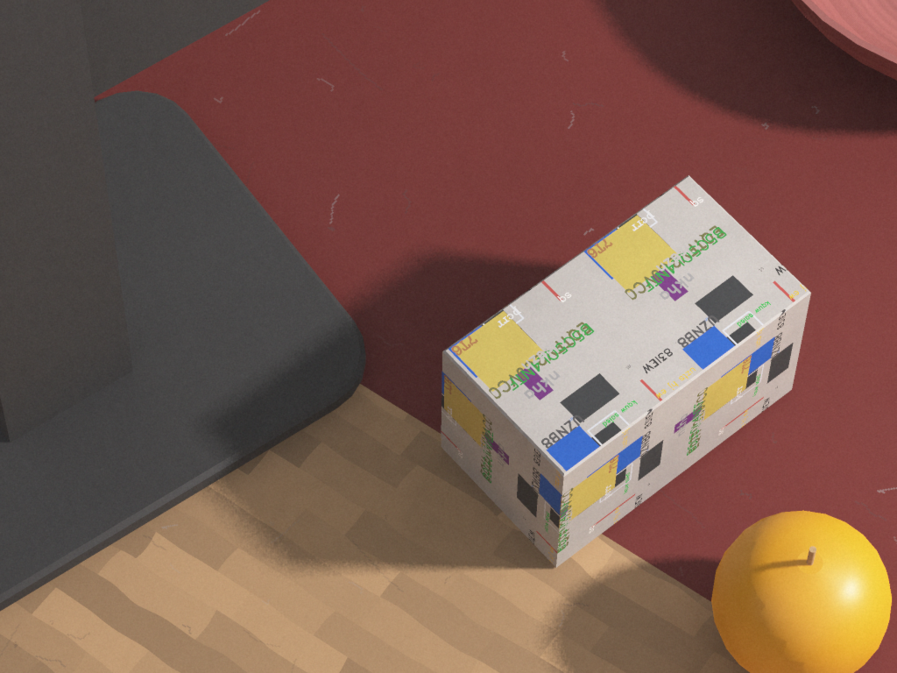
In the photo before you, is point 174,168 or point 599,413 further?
point 174,168

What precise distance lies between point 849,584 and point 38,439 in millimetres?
311

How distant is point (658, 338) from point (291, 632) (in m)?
0.17

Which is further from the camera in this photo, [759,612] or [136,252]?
[136,252]

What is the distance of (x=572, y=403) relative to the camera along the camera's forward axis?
1.18 metres

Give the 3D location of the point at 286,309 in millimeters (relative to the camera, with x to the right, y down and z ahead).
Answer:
(-63, -10, 1276)

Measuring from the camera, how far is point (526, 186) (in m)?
1.32

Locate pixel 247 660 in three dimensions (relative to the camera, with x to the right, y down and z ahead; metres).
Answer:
(-0.074, 0.119, 1.210)

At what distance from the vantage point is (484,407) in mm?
1193

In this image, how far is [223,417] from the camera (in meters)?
1.25

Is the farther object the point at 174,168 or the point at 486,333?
the point at 174,168

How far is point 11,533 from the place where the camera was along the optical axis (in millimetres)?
1225

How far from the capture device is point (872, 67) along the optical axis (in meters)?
1.31

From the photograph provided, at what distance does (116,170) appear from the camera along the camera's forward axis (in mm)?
1308

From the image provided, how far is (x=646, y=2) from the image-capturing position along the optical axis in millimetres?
1366

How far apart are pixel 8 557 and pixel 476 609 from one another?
0.573 ft

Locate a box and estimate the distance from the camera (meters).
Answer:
(621, 369), 1.191 meters

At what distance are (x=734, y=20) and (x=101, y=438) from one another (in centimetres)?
32.3
